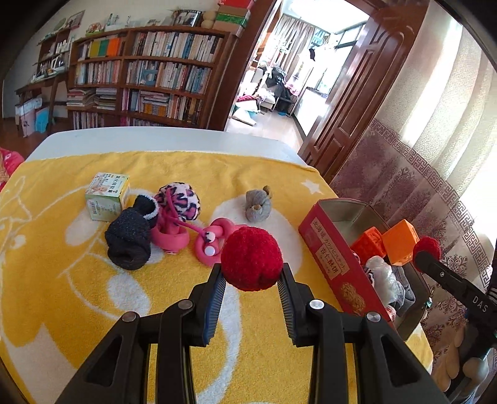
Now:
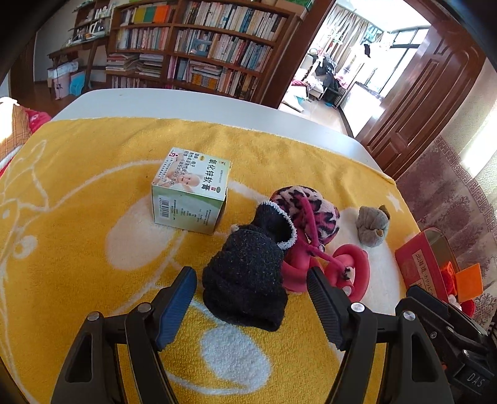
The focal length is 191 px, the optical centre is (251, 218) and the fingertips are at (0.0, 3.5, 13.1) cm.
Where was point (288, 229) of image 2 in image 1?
[153, 208]
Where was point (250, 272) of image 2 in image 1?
[120, 228]
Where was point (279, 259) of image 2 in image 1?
[142, 223]
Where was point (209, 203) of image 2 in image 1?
[112, 200]
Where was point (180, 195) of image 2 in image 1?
[97, 197]
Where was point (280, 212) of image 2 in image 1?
[150, 199]
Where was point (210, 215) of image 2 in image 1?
[116, 208]
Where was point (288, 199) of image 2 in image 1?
[164, 192]
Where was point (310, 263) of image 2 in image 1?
[179, 231]
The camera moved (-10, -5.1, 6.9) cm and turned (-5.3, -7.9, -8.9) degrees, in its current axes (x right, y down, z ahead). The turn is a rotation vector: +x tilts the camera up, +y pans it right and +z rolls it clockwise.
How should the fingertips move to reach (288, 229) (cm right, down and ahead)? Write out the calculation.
Match in image 1: (153, 208)
Lens distortion: too large to triangulate
Estimated depth ≈ 12.8 cm
Right of the camera = (x − centre x) × depth / focal length = (288 − 251) × 12.8 / 191 = 2.5 cm
Down from the camera = (y − centre y) × depth / focal length = (229 − 218) × 12.8 / 191 = 0.7 cm
Offset = (right, down, depth) − fingertips = (2.5, 0.7, 12.8) − (0.0, 3.5, 13.1) = (2.5, -2.8, -0.3) cm
Would closing now pinch that exact spot? no
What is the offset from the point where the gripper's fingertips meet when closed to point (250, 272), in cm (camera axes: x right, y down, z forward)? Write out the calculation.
Match in image 1: (120, 228)
Lens distortion: too large to triangulate
Estimated depth ≈ 9.7 cm
Right of the camera = (x − centre x) × depth / focal length = (250 − 251) × 9.7 / 191 = -0.1 cm
Down from the camera = (y − centre y) × depth / focal length = (272 − 218) × 9.7 / 191 = 2.7 cm
Offset = (right, down, depth) − fingertips = (-0.1, 2.7, 9.7) − (0.0, 3.5, 13.1) = (-0.1, -0.8, -3.4) cm
Would closing now pinch that exact spot? maybe
